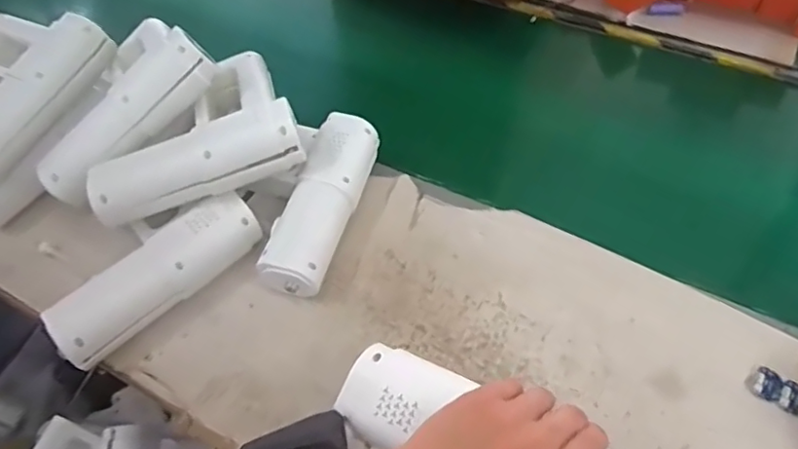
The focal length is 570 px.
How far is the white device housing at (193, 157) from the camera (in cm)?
61.3
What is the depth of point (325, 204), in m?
0.588
